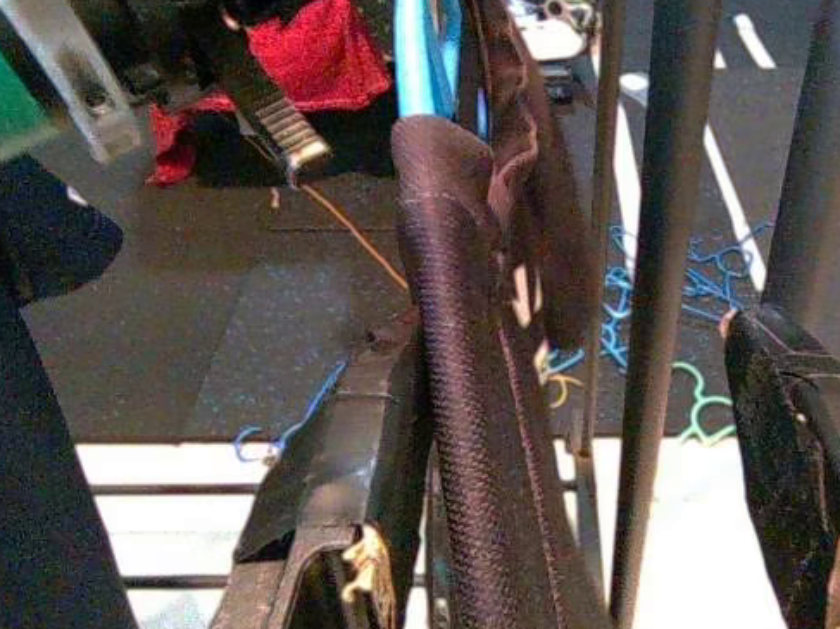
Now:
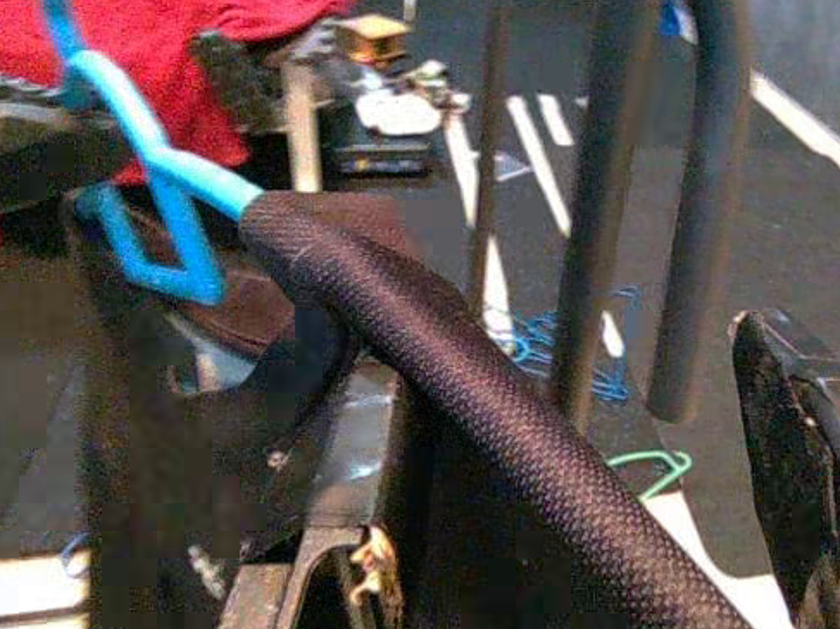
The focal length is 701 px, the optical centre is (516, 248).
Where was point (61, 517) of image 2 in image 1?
[235, 410]
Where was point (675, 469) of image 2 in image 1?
hidden
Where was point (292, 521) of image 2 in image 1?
on the gripper
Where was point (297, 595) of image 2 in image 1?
on the gripper
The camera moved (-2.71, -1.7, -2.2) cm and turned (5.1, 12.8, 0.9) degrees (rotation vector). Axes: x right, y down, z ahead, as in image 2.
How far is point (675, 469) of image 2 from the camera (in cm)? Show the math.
Same point in image 1: hidden, so can't triangulate
Estimated depth ~ 96.0 cm
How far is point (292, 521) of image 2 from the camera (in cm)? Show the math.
Same point in image 1: it moves with the camera, so can't triangulate
Estimated depth ~ 6.5 cm
